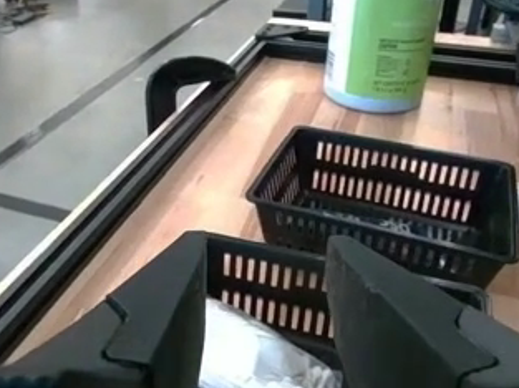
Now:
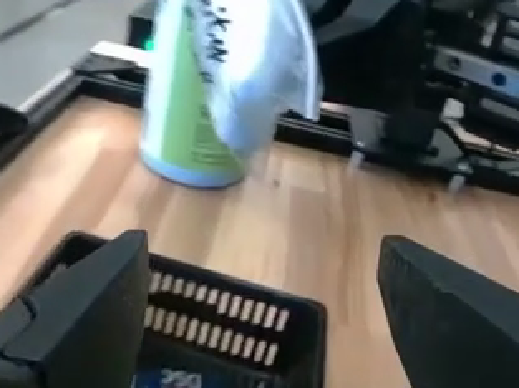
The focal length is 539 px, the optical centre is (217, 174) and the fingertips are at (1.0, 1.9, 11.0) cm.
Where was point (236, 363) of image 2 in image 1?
[436, 219]
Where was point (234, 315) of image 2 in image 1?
[432, 180]
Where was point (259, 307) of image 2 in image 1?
[453, 171]
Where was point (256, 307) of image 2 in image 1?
[450, 171]
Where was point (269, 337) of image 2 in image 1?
[463, 196]
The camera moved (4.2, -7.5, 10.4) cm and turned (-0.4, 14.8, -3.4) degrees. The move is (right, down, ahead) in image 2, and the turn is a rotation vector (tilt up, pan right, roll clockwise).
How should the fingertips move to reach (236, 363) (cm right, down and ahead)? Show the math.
In image 1: (436, 219)
Lens distortion: small
With the camera's turn undone = (436, 219) rotated by (0.4, -14.8, 3.4) degrees = (283, 220)
Shift in y = 220 - 363 = -143 px
Pixels from centre = 220 - 174 = 46 px
Depth = (focal length * move down - pixels from centre * move ahead) / shift = (539 * (-7.5) - 46 * 10.4) / (-143) = (-4042.5 - 478.4) / (-143) = -4520.9 / (-143) = 31.6 cm
Right of the camera = (x - centre x) * depth / focal length = (236 - 217) * 31.6 / 539 = 1.1 cm
Down from the camera = (y - centre y) * depth / focal length = (363 - 174) * 31.6 / 539 = 11.1 cm
Offset = (right, down, depth) - fingertips = (1.1, 11.1, 31.6) - (1.0, 1.9, 11.0) = (0.1, 9.2, 20.6) cm
Is that point where the fingertips would close? no
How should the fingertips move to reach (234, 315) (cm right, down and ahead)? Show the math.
In image 1: (432, 180)
Lens distortion: small
With the camera's turn undone = (432, 180) rotated by (0.4, -14.8, 3.4) degrees = (282, 184)
Shift in y = 184 - 315 = -131 px
Pixels from centre = 184 - 174 = 10 px
Depth = (focal length * move down - pixels from centre * move ahead) / shift = (539 * (-7.5) - 10 * 10.4) / (-131) = (-4042.5 - 104) / (-131) = -4146.5 / (-131) = 31.7 cm
Right of the camera = (x - centre x) * depth / focal length = (234 - 217) * 31.7 / 539 = 1.0 cm
Down from the camera = (y - centre y) * depth / focal length = (315 - 174) * 31.7 / 539 = 8.3 cm
Offset = (right, down, depth) - fingertips = (1.0, 8.3, 31.7) - (1.0, 1.9, 11.0) = (0.0, 6.4, 20.7) cm
Is that point where the fingertips would close? no
